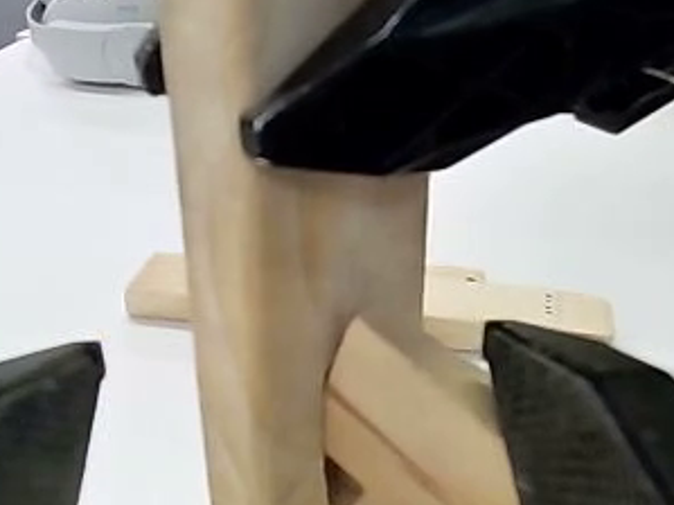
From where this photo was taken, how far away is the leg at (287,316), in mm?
104 mm
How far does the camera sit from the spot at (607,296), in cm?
40.4 cm
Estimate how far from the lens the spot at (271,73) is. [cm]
9.5 cm
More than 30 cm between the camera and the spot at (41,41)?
yes
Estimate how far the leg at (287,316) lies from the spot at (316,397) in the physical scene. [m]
0.016 m
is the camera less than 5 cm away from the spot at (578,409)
no
